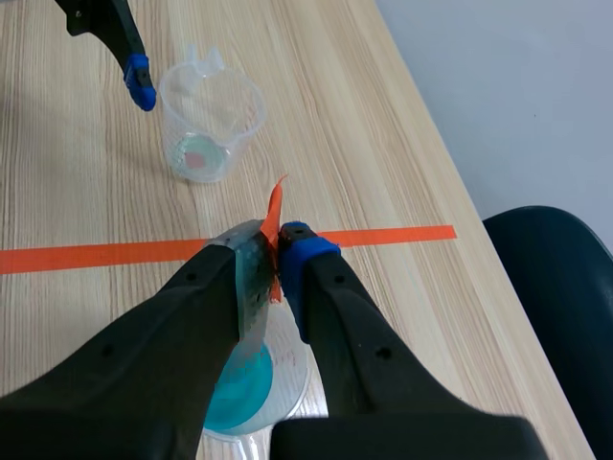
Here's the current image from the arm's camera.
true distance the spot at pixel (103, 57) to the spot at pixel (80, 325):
299 mm
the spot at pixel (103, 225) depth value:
327 mm
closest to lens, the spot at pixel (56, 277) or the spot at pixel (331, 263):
the spot at pixel (331, 263)
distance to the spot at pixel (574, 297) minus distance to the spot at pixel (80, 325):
202 mm
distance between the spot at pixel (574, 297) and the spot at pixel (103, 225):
559 mm
